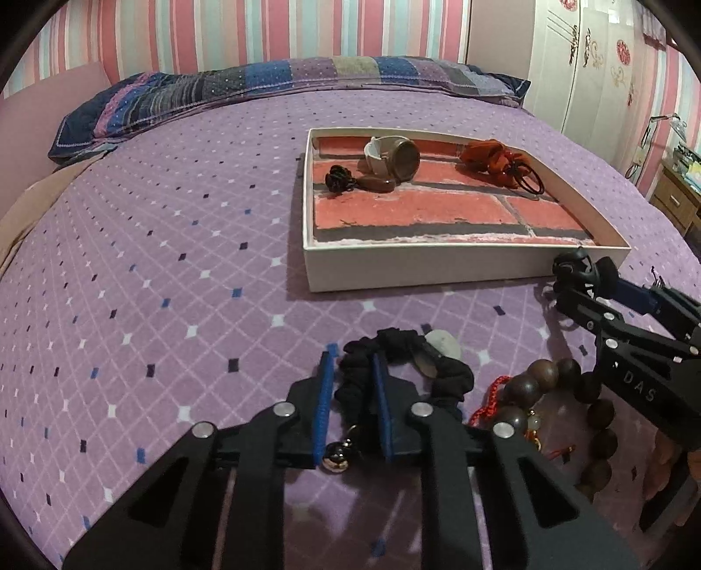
Tell me by how much point <171, 297> is farther from the camera than point <504, 415>.
A. 6.1 cm
B. 1.0 cm
C. 3.4 cm
D. 1.9 cm
A. 6.1 cm
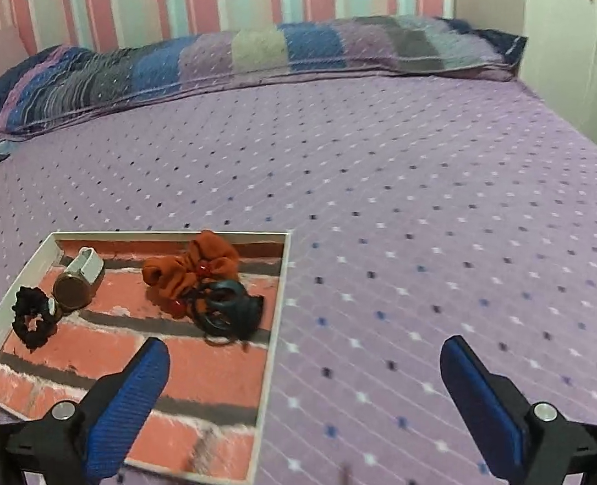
Tell me by how much point <80, 162> is farther from the camera than point <363, 405>.
A. 405.2 cm
B. 87.2 cm
C. 40.5 cm
D. 188.0 cm
C. 40.5 cm
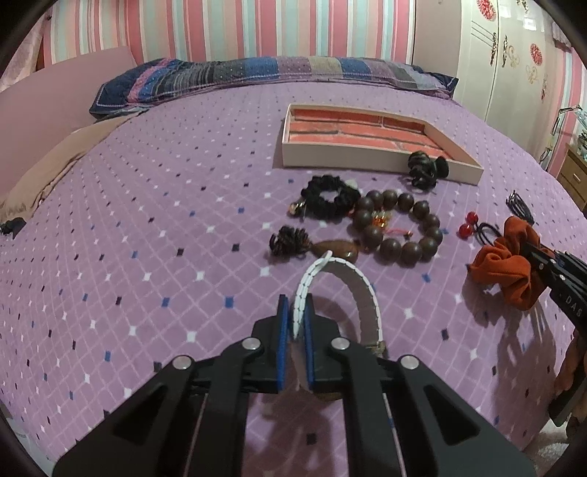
Tell me by how much point <242, 108> is farther from the camera than point <385, 307>.
A. 87.3 cm
B. 39.7 cm
B. 39.7 cm
